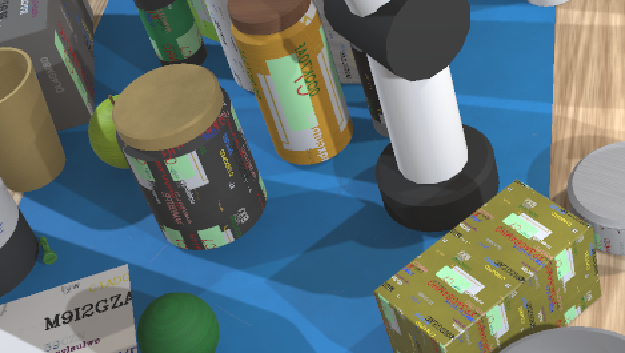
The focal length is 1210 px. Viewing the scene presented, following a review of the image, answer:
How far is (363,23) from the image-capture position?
2.529 feet

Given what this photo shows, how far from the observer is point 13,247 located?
94.1 centimetres

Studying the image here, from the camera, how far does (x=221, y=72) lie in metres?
1.086

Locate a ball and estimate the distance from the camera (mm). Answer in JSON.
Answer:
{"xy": [177, 333], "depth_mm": 809}

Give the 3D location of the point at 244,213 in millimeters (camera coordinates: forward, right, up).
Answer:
(914, -51, -28)

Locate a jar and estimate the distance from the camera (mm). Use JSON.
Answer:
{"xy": [189, 156], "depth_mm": 858}

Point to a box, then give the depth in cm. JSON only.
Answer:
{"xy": [41, 19], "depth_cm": 102.2}

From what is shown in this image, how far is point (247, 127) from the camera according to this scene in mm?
1022

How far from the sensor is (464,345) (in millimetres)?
731

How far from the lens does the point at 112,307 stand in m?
0.911

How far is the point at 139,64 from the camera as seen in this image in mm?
1126

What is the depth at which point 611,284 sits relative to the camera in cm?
81.1

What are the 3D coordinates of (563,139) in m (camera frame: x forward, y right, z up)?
(0.920, 0.191, 0.028)

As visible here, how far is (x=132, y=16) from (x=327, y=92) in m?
0.334
